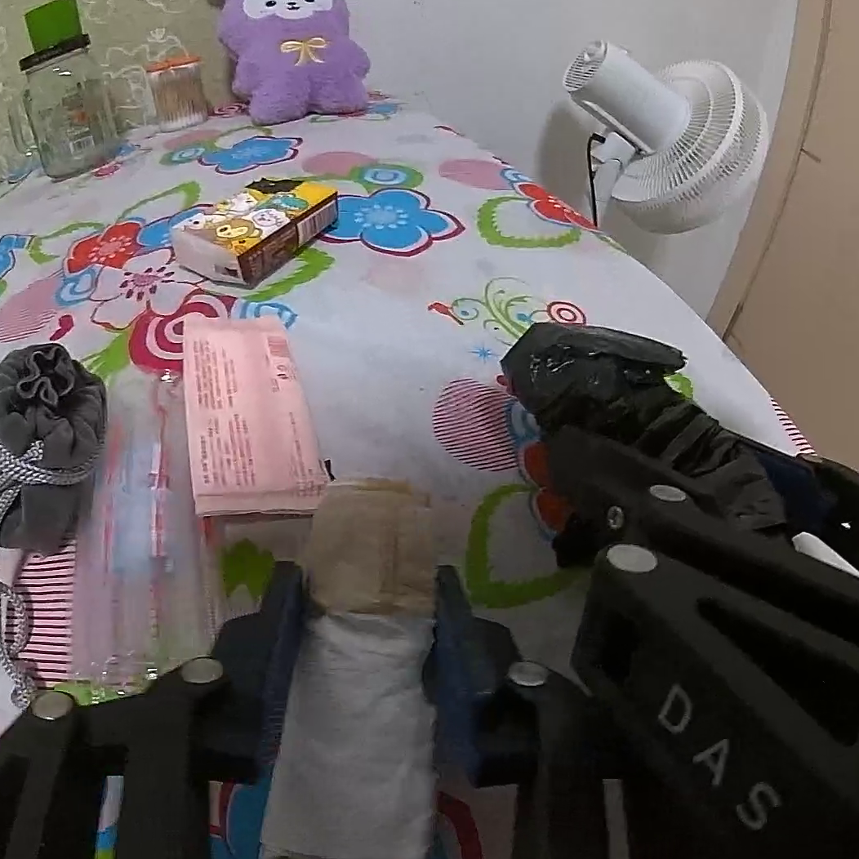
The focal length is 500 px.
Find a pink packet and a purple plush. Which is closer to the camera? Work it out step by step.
Pink packet: pixel (255, 460), depth ≈ 14.2 cm
Purple plush: pixel (282, 25), depth ≈ 35.2 cm
Depths: 14.2 < 35.2
Answer: pink packet
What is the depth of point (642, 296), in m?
0.21
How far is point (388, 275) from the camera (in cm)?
21.8
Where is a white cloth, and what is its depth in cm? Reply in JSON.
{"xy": [351, 799], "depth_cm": 8.4}
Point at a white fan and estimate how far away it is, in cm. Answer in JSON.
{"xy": [682, 151], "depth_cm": 44.7}
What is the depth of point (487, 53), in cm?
51.3
